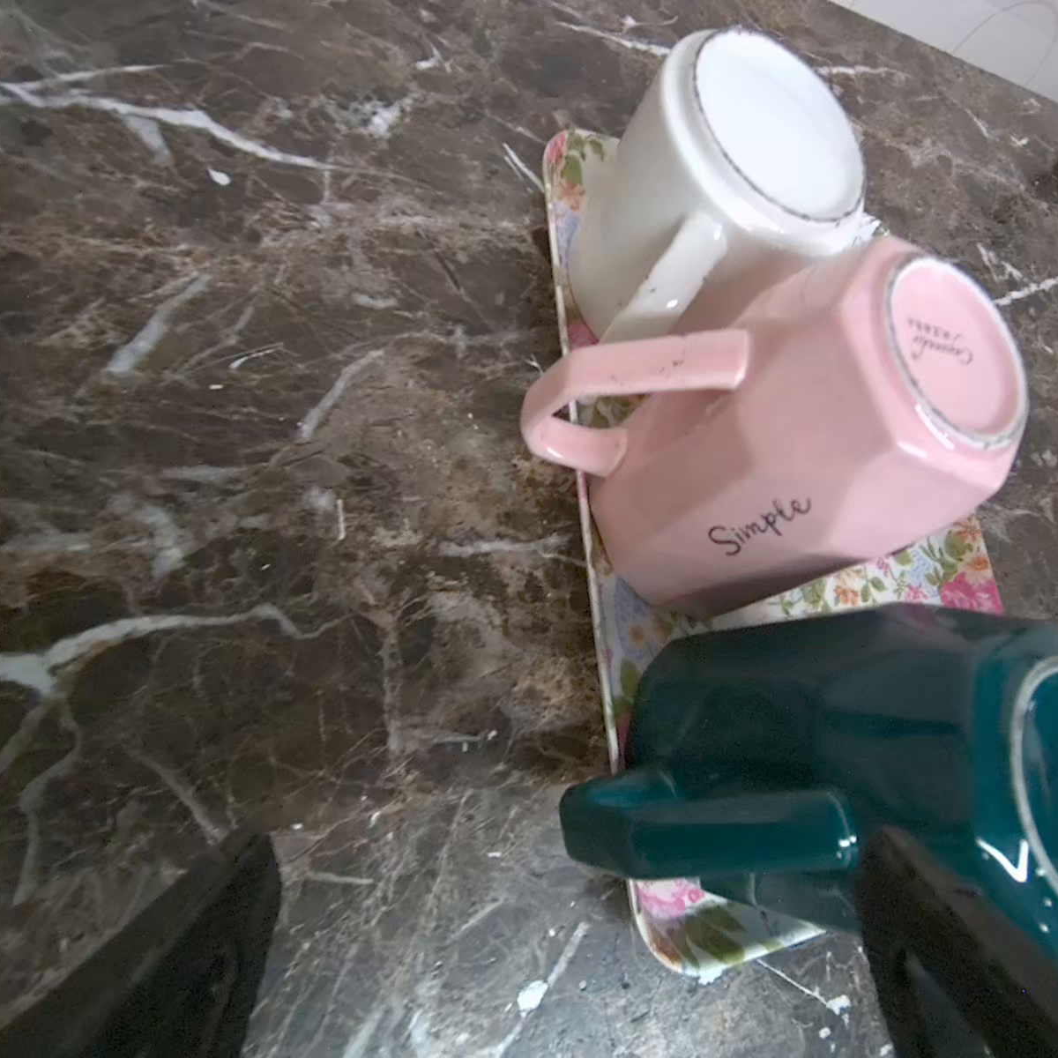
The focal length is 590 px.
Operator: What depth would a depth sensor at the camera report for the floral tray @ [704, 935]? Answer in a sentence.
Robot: The camera is separated from the floral tray @ [704, 935] by 7.5 inches.
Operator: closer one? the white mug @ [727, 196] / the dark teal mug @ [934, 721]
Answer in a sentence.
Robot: In the comparison between the white mug @ [727, 196] and the dark teal mug @ [934, 721], the closer to the camera is the dark teal mug.
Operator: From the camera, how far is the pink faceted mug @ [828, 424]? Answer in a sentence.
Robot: The distance from the camera to the pink faceted mug @ [828, 424] is 5.5 inches.
